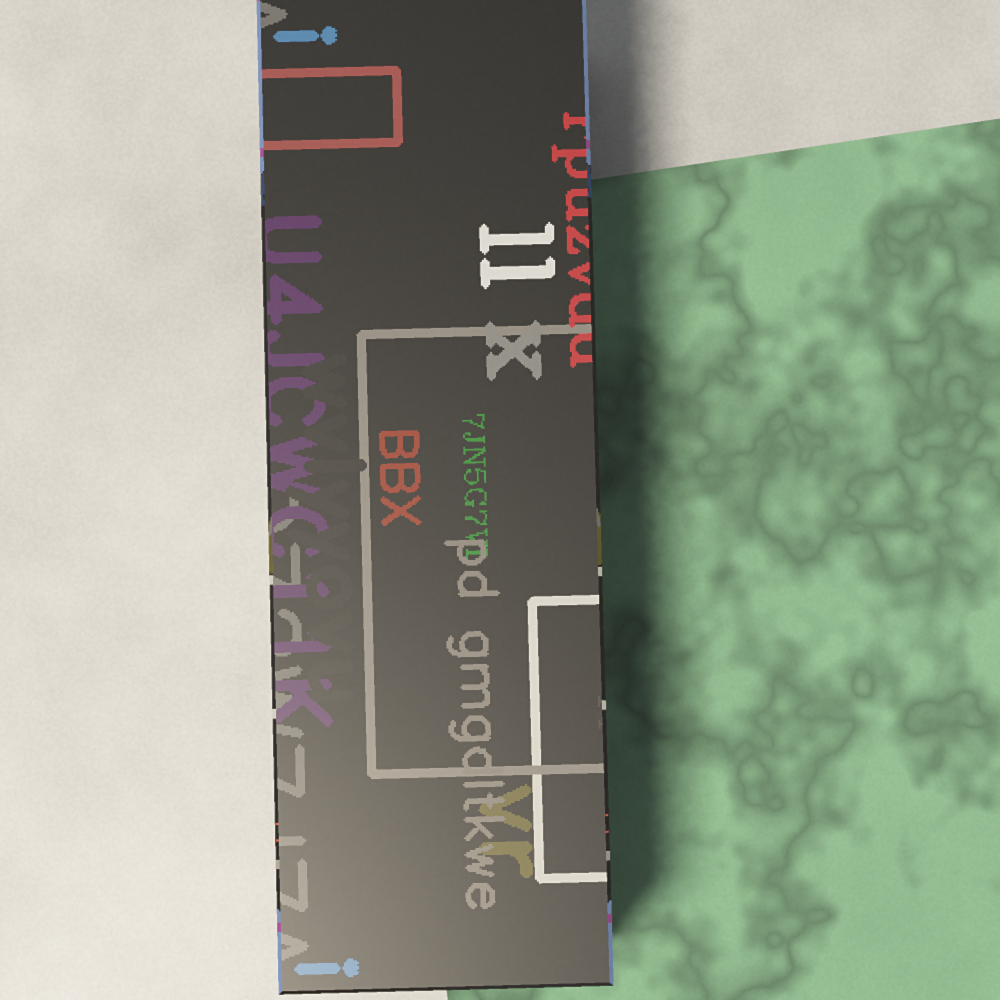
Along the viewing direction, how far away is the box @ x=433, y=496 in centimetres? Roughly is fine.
55cm

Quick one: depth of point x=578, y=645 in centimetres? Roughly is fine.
55cm

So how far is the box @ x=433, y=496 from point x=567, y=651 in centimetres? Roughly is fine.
4cm

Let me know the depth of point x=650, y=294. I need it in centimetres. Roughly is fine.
63cm

